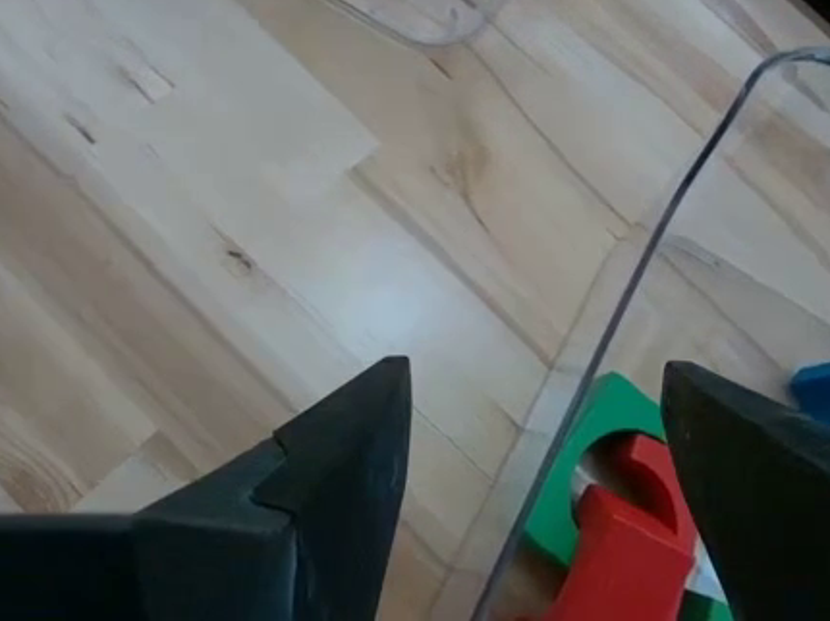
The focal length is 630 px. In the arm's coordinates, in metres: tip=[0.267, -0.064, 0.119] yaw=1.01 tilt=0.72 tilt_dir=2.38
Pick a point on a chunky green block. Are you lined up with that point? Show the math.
Chunky green block: at (618, 411)
Spot straight below the gripper: (456, 444)
Error right in the image ≈ 0.050 m
Error up in the image ≈ 0.008 m
Image right, in the arm's axes = (cos(yaw), sin(yaw)) = (cos(1.01), sin(1.01)) = (0.532, 0.847)
Image up, in the arm's axes = (-sin(yaw), cos(yaw)) = (-0.847, 0.532)
Move = error right × image right + error up × image up = 0.050 × (0.532, 0.847) + 0.008 × (-0.847, 0.532) = (0.020, 0.047) m
New position = tip + move = (0.267, -0.064) + (0.020, 0.047) = (0.287, -0.017) m
Distance to move = √(0.020² + 0.047²) = 0.051 m
Lined up (within 0.02 m)? 0.051 ≥ 0.02, so no
